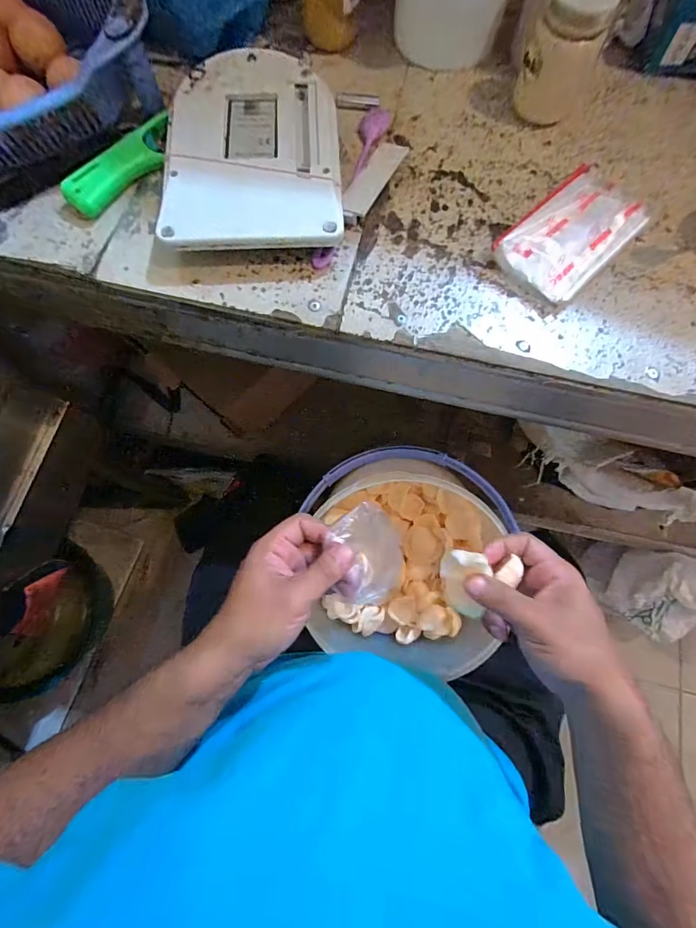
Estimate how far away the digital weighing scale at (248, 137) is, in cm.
35.3
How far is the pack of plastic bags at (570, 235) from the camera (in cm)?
34.2
